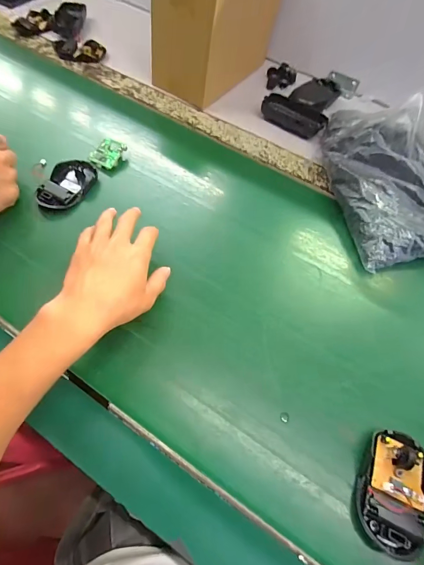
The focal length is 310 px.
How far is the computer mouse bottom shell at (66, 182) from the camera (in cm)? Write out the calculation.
Opposite edges: (85, 160), (46, 209)
Actual size ≈ 8.7 cm
Size in the image = √((85 - 46)² + (209 - 160)²) = 63 px
Distance from the camera = focal length · actual size / size in the image = 310 · 8.7 / 63 = 42.8 cm
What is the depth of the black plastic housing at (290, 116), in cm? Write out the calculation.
Opposite edges: (261, 102), (322, 129)
Actual size ≈ 11.3 cm
Size in the image = √((322 - 261)² + (129 - 102)²) = 67 px
Distance from the camera = focal length · actual size / size in the image = 310 · 11.3 / 67 = 52.3 cm
